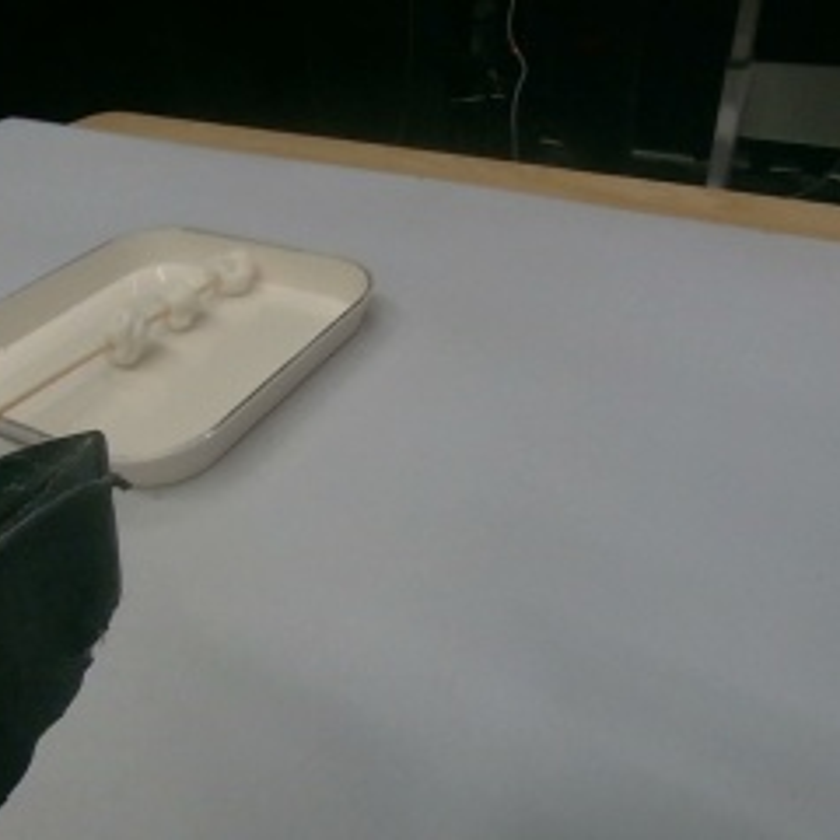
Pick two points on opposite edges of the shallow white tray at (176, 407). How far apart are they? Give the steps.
Real span ≈ 15.4 cm
Edge pixels: (5, 436), (334, 259)
Span in the image = √((334 − 5)² + (436 − 259)²) = 374 px
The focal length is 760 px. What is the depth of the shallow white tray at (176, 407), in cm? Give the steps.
Distance = focal length × real span / span in the image = 760 × 15.4 / 374 = 31.3 cm
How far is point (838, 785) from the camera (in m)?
0.17
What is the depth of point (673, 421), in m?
0.27
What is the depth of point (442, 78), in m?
1.57
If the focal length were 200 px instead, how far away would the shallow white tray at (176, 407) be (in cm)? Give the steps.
Distance = focal length × real span / span in the image = 200 × 15.4 / 374 = 8.2 cm
